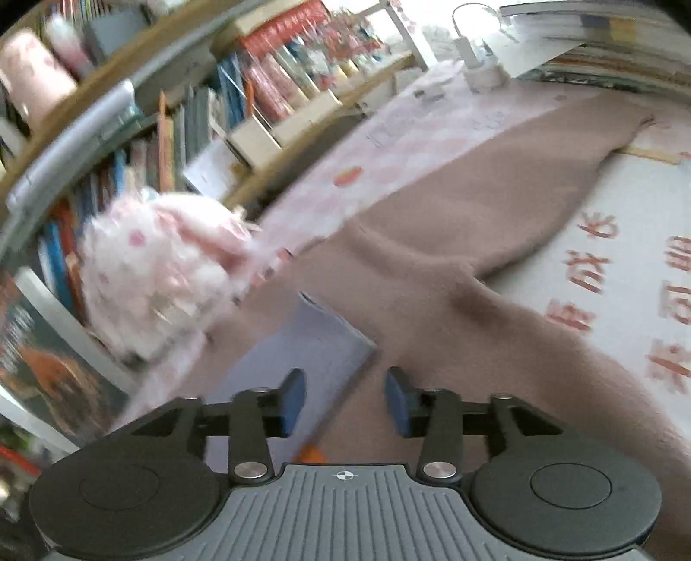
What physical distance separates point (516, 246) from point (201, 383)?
257 millimetres

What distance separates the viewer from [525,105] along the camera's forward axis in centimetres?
26.4

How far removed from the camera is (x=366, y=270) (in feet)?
0.689

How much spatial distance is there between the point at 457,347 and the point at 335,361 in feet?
0.218

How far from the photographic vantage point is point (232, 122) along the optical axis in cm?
43.1

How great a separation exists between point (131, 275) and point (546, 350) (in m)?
0.362

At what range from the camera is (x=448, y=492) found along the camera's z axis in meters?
0.051

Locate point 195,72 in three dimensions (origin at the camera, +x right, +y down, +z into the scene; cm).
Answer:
(-26.8, -40.0, 42.3)

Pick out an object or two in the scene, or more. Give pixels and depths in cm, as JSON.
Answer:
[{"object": "white charger", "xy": [479, 73], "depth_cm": 31.6}, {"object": "pink plush toy", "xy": [160, 267], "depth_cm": 30.2}, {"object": "beige sleeve", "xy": [496, 194], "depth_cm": 19.9}]

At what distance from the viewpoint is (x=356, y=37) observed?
1.456ft

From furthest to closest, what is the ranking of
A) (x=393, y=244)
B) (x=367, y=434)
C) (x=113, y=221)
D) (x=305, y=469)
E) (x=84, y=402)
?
(x=84, y=402) > (x=113, y=221) > (x=393, y=244) > (x=367, y=434) > (x=305, y=469)

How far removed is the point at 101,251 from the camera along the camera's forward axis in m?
0.270

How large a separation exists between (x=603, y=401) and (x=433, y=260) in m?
0.123

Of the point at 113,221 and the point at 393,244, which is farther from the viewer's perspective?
the point at 113,221

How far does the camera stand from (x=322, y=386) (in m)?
0.170

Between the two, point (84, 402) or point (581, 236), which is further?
point (84, 402)

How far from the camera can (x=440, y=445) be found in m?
0.069

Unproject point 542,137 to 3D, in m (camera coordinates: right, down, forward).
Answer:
(0.165, -0.136, 0.210)
